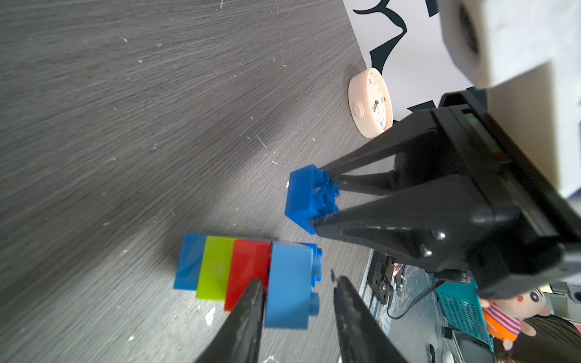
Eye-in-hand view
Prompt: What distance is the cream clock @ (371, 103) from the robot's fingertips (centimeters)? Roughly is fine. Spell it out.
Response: Thirty-four centimetres.

